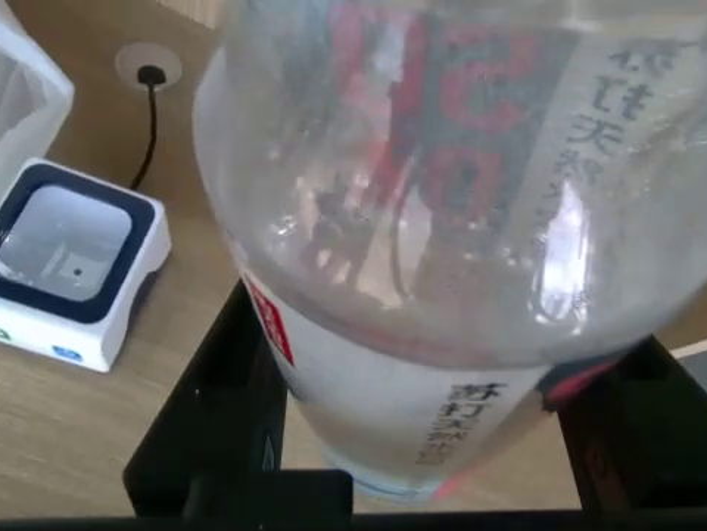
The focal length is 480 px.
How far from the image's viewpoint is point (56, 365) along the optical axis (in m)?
0.327

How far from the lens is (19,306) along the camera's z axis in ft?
0.880

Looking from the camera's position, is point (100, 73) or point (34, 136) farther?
point (100, 73)

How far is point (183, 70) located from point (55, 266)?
0.883 ft

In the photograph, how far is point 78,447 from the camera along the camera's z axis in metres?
0.311

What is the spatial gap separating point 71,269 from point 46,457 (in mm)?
127

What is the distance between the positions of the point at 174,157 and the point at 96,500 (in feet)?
0.899

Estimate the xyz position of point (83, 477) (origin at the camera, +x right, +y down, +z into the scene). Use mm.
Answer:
(-171, 134, 304)

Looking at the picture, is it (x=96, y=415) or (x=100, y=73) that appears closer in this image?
(x=96, y=415)

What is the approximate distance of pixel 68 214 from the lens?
0.285m

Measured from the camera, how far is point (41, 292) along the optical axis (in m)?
0.270

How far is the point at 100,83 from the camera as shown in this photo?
0.435m

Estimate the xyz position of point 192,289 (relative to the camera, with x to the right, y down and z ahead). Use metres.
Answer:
(-0.129, 0.019, 0.385)

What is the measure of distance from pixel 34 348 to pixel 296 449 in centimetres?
18.4

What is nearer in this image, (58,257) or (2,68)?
(58,257)

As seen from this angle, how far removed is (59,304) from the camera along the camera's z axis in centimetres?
27.2

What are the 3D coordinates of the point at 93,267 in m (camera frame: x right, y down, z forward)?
(-0.150, 0.001, 0.279)

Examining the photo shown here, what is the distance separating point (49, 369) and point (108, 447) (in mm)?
67

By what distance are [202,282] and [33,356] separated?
0.406 feet

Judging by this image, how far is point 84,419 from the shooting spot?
319mm

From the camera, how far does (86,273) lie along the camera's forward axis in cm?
27.7
